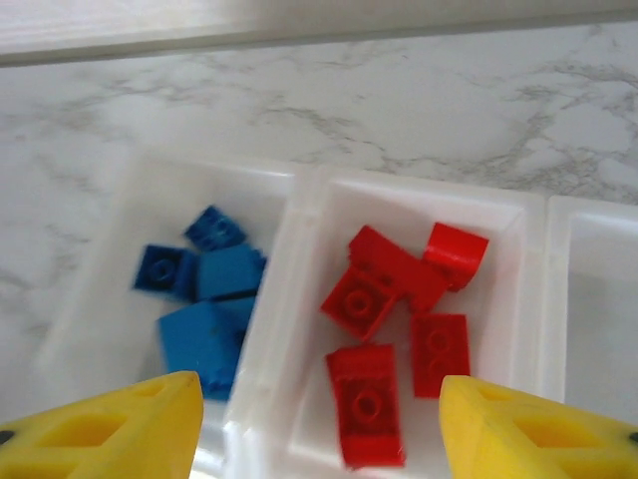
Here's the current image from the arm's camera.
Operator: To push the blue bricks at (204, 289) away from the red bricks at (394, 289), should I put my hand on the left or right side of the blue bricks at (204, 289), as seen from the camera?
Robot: right
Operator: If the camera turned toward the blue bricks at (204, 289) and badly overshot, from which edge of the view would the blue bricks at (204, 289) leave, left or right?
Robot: right
